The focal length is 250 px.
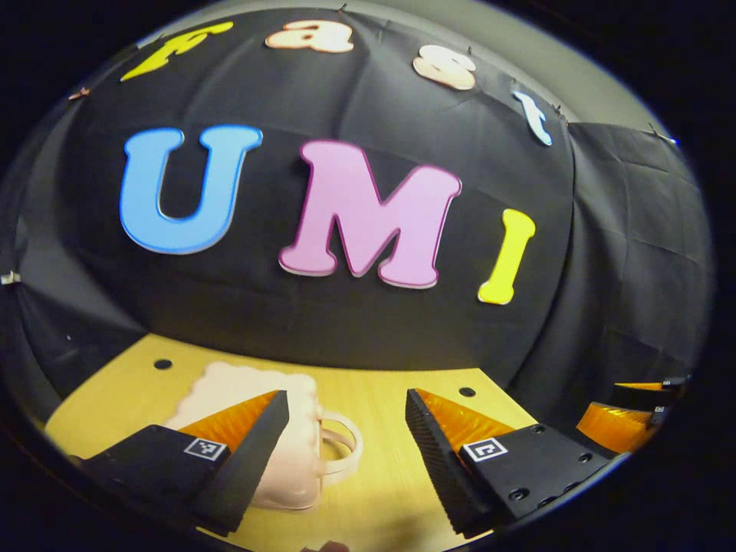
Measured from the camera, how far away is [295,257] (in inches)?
18.41

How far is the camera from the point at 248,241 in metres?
0.446

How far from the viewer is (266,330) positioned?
1.694 feet

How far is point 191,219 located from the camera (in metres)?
0.388

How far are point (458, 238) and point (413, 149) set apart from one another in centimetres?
25.0

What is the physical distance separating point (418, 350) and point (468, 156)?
58.4 centimetres

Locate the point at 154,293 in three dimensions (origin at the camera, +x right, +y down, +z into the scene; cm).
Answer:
(-49.6, 4.3, 41.8)

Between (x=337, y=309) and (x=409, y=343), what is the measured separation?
0.745 ft

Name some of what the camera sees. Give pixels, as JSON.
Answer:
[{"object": "wooden table", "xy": [380, 491]}, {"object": "small pink suitcase", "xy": [242, 391]}]

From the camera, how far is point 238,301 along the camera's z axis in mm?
483

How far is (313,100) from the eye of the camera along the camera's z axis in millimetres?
380

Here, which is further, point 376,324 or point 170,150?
point 376,324

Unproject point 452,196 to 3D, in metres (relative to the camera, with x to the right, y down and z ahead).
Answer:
(0.192, -0.203, 0.513)

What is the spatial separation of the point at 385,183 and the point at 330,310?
33.1 cm

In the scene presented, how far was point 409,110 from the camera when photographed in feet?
1.432

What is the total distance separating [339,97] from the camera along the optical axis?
39.1 cm

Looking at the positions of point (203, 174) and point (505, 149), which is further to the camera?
point (505, 149)
